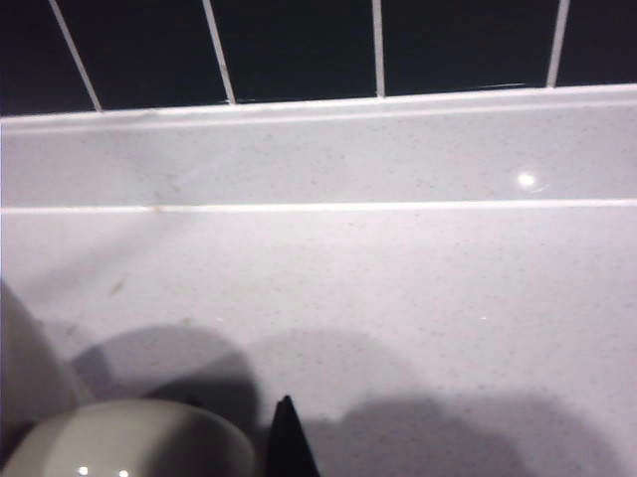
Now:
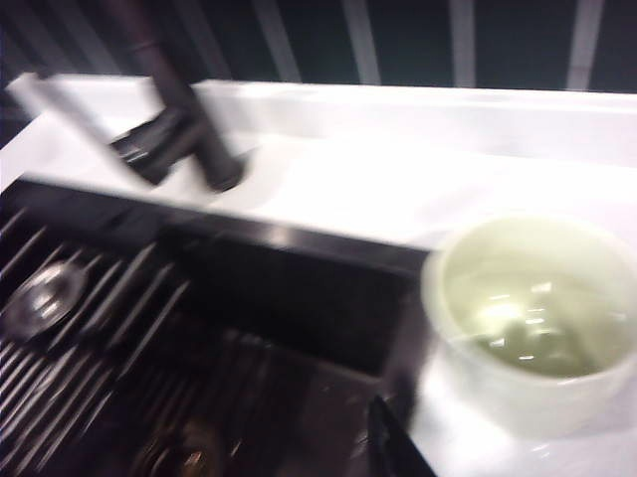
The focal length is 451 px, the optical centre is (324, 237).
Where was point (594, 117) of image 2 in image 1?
[246, 133]
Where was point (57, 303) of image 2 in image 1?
out of view
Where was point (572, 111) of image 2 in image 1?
[217, 127]
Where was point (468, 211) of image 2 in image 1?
[94, 281]
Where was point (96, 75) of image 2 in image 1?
out of view
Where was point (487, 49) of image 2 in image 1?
[90, 48]
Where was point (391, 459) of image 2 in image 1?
on the gripper
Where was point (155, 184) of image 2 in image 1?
out of view
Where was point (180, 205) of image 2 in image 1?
out of view
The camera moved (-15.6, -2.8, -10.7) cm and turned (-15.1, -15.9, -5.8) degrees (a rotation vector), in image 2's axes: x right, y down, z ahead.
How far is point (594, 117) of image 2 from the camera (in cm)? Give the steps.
In image 1: (246, 133)
Lens distortion: small
Corrected for the turn = (246, 133) rotated by (15.1, 15.9, 5.8) degrees = (390, -5)
Parallax in x = 390 - 594 = -204 px
Pixels from centre = 390 - 324 = 66 px
Depth = (focal length · move right - pixels from centre · move ahead) / parallax = (451 · (-15.6) - 66 · (-10.7)) / (-204) = (-7035.6 - (-706.2)) / (-204) = -6329.4 / (-204) = 31.0 cm
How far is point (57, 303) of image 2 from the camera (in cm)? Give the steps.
In image 1: out of view, so can't triangulate
Depth by eye ≈ 47.4 cm
